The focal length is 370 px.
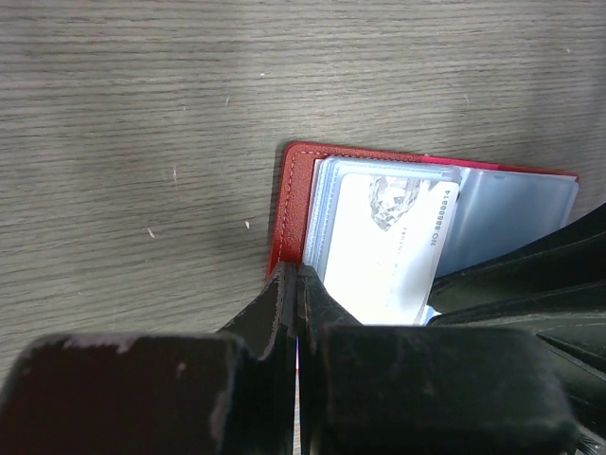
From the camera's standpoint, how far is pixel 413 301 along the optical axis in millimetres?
169

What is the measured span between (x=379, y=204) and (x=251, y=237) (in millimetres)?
52

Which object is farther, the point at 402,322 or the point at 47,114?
the point at 402,322

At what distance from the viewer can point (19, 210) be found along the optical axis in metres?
0.115

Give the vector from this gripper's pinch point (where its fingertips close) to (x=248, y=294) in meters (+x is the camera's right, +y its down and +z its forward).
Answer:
(-0.019, 0.008, 0.004)

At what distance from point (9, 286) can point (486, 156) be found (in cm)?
19.4

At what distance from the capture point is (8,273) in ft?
0.395

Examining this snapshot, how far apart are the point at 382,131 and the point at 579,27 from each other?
0.338 feet

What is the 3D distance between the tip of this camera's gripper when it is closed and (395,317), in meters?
0.054

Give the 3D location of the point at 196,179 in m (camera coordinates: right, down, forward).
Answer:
(-0.038, -0.017, 0.130)

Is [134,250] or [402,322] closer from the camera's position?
[134,250]

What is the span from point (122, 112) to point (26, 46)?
0.028 meters

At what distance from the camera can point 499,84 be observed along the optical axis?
158mm

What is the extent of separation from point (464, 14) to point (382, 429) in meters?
0.159

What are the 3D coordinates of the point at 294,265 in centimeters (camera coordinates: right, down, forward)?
(-0.3, 1.4, 14.4)

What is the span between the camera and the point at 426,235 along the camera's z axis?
0.159 metres

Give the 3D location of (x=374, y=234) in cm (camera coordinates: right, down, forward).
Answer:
(2.9, 0.2, 15.2)

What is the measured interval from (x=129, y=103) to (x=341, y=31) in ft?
0.246

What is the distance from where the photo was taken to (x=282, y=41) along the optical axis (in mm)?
124

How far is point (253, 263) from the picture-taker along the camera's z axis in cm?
14.9

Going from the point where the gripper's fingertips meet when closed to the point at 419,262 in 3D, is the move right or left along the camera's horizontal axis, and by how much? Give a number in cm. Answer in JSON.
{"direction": "right", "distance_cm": 5.4}

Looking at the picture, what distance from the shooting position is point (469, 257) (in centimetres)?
17.5

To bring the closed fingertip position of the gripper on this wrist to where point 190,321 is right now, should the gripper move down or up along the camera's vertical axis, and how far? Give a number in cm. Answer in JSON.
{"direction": "down", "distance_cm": 1.9}

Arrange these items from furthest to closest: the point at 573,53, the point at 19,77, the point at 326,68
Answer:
the point at 573,53 → the point at 326,68 → the point at 19,77

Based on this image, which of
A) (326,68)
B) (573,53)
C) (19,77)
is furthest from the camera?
(573,53)

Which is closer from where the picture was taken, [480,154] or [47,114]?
[47,114]

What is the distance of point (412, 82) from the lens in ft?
0.473
